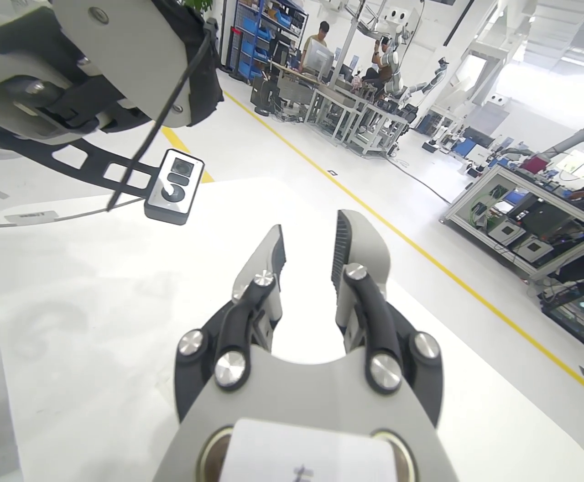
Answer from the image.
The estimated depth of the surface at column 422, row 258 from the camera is 2.13 m.
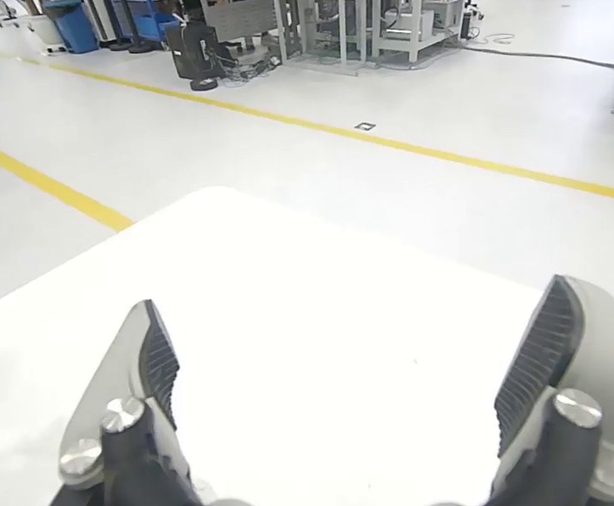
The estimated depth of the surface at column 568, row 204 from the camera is 1.81 m.
